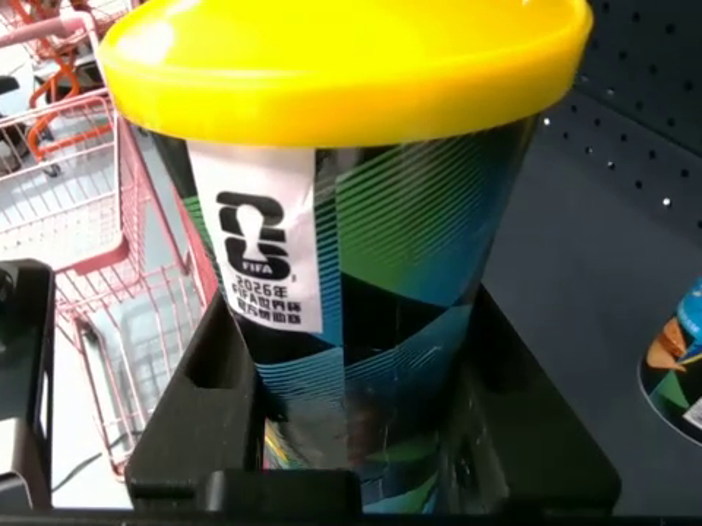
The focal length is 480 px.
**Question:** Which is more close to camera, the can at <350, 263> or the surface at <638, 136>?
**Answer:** can at <350, 263>

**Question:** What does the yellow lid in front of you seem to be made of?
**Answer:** It seems to be made of smooth, shiny plastic.

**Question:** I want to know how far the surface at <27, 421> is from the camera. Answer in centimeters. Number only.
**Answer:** 39.2

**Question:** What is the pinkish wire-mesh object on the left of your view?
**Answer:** A shopping cart

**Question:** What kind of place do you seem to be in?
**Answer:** A store or supermarket-like setting

